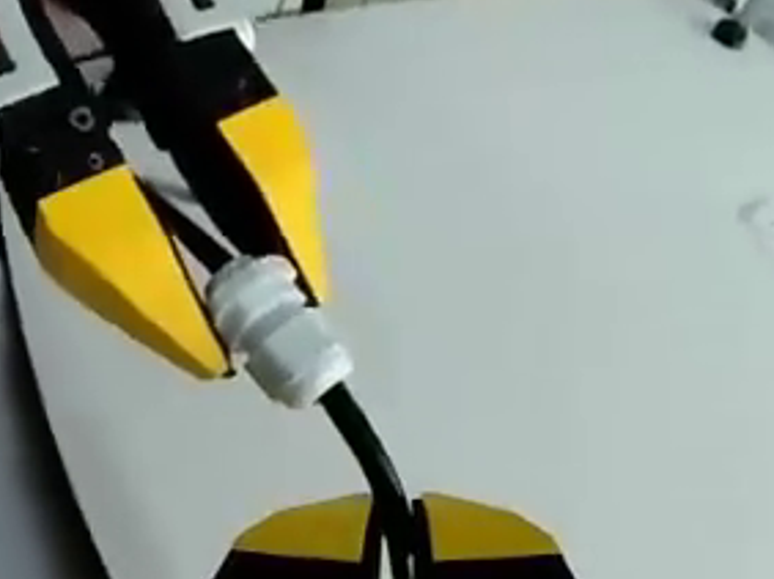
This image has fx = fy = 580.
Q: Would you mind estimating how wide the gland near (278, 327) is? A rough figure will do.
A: around 2 centimetres
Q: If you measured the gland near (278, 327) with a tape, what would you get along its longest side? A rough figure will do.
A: around 3 centimetres
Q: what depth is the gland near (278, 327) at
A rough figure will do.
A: around 11 centimetres
